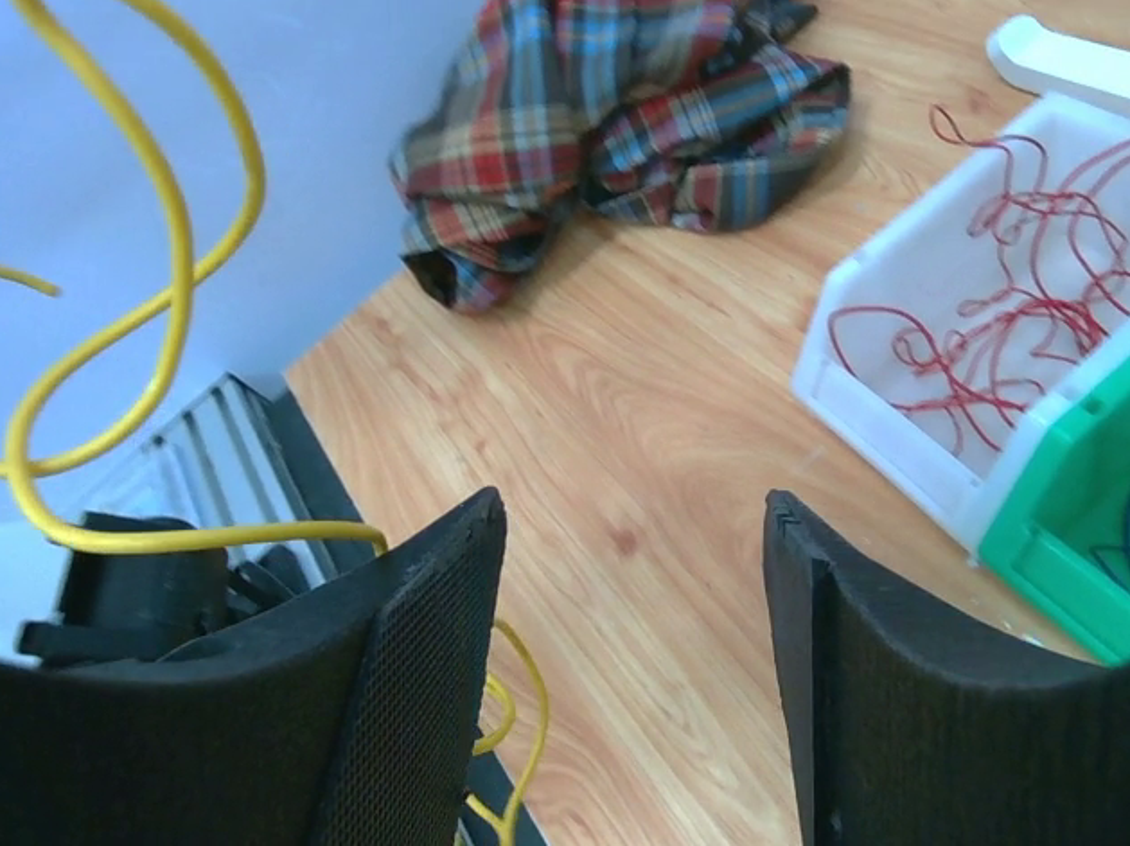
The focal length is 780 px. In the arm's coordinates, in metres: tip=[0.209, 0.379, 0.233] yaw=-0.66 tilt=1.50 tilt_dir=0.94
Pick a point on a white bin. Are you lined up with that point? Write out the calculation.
White bin: pixel (918, 266)
Spot straight below the gripper: (844, 752)
Error right in the picture ≈ 0.073 m
Error up in the picture ≈ 0.198 m
Picture right, in the arm's axes = (cos(yaw), sin(yaw)) = (cos(-0.66), sin(-0.66)) = (0.790, -0.613)
Picture up, in the arm's axes = (-sin(yaw), cos(yaw)) = (0.613, 0.790)
Move = error right * picture right + error up * picture up = 0.073 * (0.790, -0.613) + 0.198 * (0.613, 0.790) = (0.179, 0.112) m
Goal = tip + move = (0.209, 0.379) + (0.179, 0.112) = (0.388, 0.491) m
Distance to move = sqrt(0.179^2 + 0.112^2) = 0.211 m
Lined up (within 0.02 m)? 0.211 >= 0.02, so no
